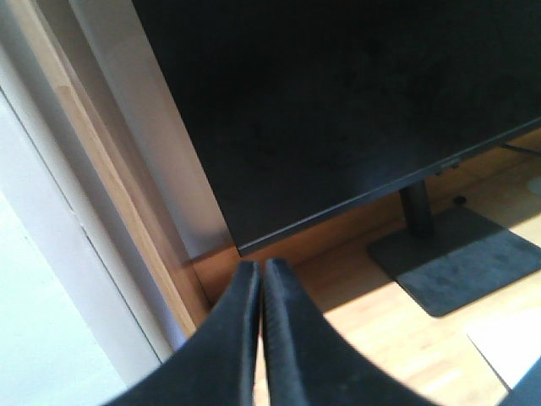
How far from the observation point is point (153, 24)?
0.389m

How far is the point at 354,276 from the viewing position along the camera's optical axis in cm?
61.3

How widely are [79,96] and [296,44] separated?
0.703 feet

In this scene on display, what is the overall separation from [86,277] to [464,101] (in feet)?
1.470

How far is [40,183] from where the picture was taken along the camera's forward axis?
0.397 meters

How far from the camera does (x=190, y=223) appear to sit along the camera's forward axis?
0.653 metres

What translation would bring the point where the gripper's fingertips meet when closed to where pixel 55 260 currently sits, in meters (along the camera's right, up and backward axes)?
(-0.176, -0.034, -0.239)

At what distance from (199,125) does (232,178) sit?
0.067 m

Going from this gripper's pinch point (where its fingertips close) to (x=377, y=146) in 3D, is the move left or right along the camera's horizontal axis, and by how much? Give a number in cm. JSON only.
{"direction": "right", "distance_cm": 13.2}

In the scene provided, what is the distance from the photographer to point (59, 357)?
1.225 ft

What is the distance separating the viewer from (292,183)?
46.7cm

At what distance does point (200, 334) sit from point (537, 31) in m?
0.542

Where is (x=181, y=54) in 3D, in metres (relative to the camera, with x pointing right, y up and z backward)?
(-0.077, 0.126, -0.405)

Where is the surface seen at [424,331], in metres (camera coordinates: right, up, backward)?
(0.189, -0.170, -0.484)

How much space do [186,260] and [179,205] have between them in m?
0.093

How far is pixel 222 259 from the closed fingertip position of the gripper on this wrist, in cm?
54.4

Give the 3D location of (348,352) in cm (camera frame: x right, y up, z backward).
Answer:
(1.5, -2.9, -7.3)

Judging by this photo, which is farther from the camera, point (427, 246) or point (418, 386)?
point (427, 246)

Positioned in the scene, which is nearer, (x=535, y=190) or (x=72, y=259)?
(x=72, y=259)

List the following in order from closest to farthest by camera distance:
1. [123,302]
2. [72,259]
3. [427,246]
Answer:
[72,259]
[123,302]
[427,246]

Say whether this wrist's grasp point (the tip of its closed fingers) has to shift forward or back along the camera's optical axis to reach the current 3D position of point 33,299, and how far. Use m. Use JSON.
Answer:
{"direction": "forward", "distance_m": 0.230}

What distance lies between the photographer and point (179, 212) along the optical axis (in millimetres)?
642

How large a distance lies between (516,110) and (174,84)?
1.304 feet

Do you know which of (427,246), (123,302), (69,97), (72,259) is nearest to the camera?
(69,97)

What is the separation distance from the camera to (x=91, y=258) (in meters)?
0.446

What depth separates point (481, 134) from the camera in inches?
19.57
